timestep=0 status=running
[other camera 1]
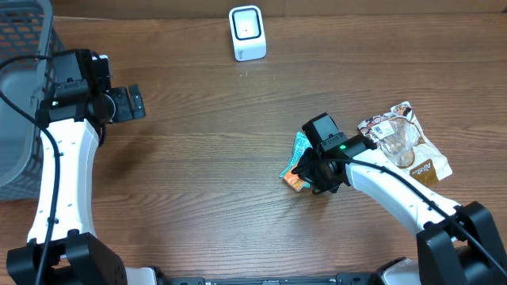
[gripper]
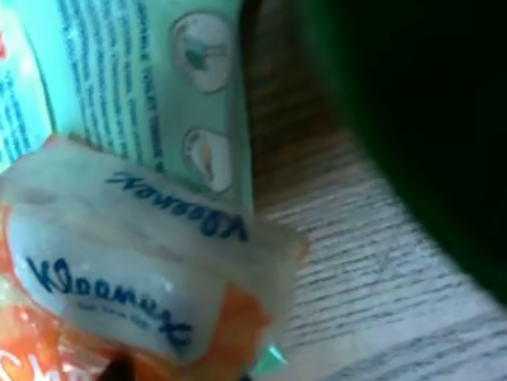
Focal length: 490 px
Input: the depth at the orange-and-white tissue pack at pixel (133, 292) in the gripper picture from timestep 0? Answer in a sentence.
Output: The camera is 82 mm from the orange-and-white tissue pack at pixel (133, 292) in the gripper picture from timestep 0.
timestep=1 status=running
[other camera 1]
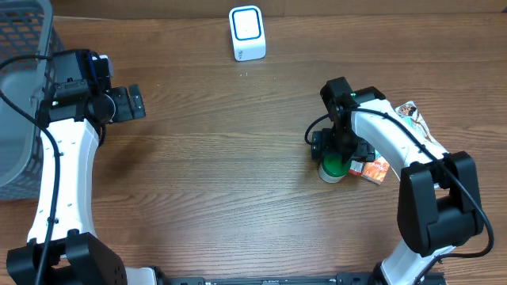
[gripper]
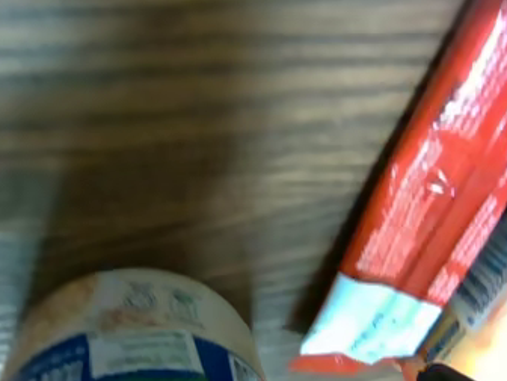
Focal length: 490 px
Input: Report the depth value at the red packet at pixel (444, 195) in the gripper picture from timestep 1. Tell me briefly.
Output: 119 mm.
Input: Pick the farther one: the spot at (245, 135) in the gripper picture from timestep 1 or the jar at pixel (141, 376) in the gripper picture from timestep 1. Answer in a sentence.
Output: The spot at (245, 135) in the gripper picture from timestep 1 is further away.
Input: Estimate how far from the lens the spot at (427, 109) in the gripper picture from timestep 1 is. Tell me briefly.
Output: Depth: 114 mm.
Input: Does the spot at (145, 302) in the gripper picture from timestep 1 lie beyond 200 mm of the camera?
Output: nope
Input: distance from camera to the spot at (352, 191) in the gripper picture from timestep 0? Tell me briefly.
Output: Around 115 mm.
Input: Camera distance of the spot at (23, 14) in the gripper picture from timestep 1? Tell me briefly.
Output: About 92 mm.
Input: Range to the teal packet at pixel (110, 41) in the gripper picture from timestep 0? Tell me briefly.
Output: It's roughly 82 mm from the lens.
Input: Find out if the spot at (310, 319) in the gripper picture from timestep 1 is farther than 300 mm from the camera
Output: nope
